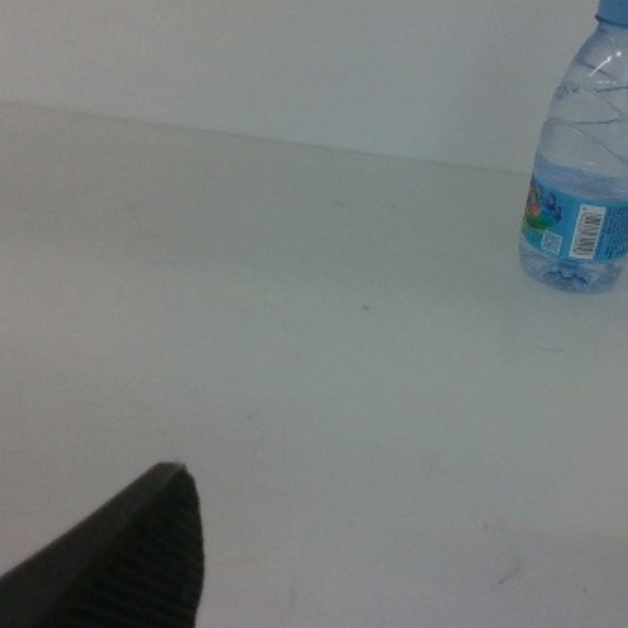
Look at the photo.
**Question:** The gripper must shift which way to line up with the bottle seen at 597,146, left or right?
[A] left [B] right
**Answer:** [B]

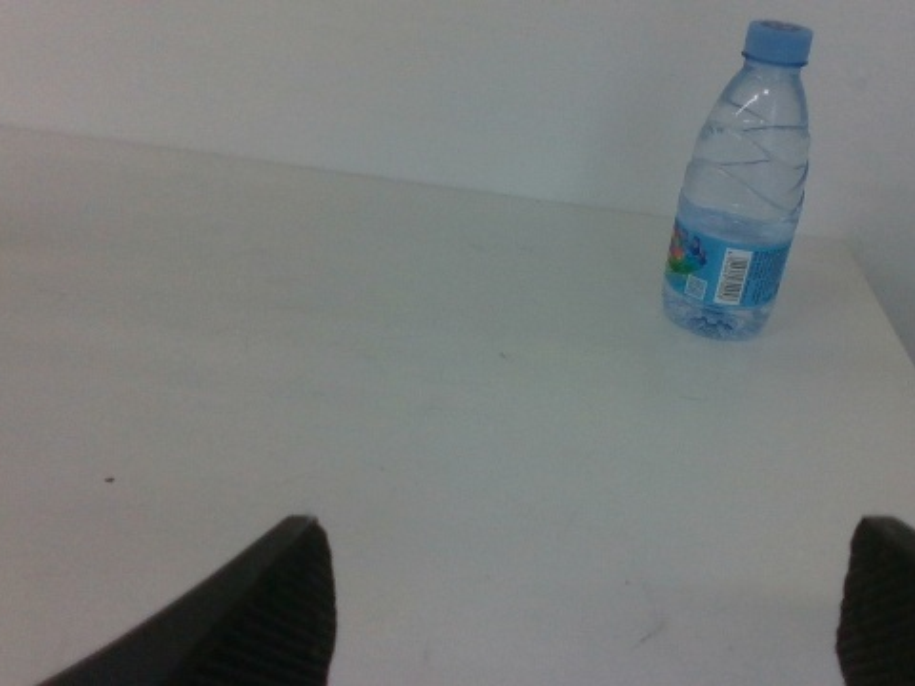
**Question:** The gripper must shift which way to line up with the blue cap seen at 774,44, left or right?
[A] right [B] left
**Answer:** [A]

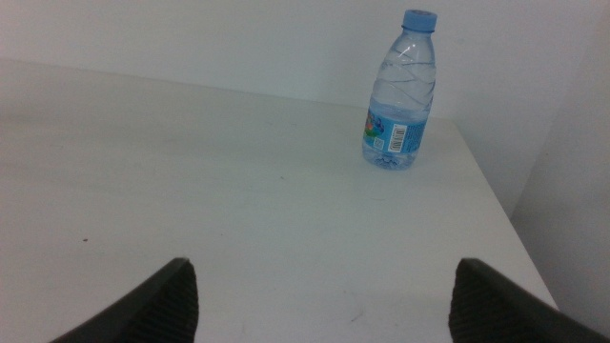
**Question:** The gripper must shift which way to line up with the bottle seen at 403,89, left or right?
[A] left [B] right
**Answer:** [B]

